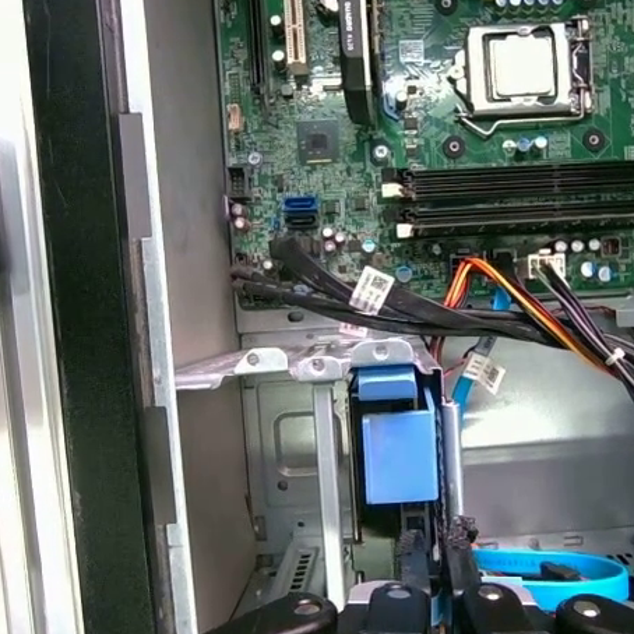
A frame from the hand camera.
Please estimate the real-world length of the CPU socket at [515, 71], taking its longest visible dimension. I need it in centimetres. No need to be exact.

Maybe 7 cm.

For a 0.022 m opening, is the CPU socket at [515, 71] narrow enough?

No.

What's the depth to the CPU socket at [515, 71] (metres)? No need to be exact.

It's about 0.29 m away.

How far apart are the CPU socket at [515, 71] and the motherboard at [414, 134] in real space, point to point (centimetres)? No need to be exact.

About 6 cm apart.

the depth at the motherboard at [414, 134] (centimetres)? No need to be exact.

I'd say 29 cm.

